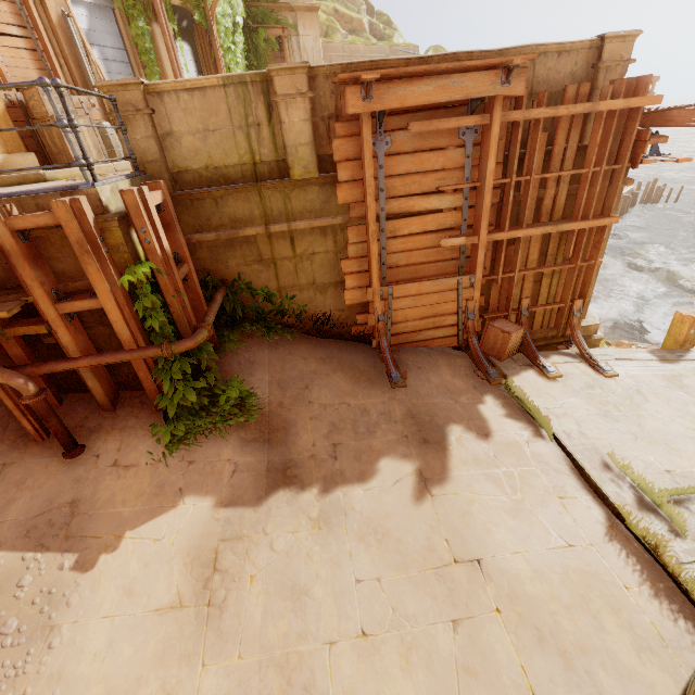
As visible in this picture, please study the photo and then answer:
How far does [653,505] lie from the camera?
439cm

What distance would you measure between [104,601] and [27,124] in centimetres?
963

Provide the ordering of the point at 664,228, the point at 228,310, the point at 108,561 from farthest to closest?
the point at 664,228 → the point at 228,310 → the point at 108,561

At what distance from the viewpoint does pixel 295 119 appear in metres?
5.38

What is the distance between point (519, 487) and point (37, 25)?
13.0 metres

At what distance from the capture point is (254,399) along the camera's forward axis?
5461mm

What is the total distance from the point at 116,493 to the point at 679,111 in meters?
10.3

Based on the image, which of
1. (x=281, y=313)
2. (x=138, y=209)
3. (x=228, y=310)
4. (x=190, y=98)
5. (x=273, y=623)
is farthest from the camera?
(x=281, y=313)

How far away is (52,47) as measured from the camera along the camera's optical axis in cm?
802

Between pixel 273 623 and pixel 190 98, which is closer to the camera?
pixel 273 623

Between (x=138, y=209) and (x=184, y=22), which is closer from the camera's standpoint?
(x=138, y=209)

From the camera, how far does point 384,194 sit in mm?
5965

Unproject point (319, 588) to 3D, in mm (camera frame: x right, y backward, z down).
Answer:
(-284, -3562, 2466)

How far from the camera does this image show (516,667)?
3029mm

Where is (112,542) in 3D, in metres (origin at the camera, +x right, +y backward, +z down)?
(-2.58, -3.81, 2.14)

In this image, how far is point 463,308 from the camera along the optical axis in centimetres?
706

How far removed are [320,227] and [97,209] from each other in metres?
3.34

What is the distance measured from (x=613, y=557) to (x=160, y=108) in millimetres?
8299

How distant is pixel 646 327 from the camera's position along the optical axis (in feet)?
45.0

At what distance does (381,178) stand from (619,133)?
427cm

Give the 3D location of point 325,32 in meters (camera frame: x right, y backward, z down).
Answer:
(-1.48, -23.05, -20.92)

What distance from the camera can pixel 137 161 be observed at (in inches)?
211

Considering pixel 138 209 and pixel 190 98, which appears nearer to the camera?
pixel 138 209
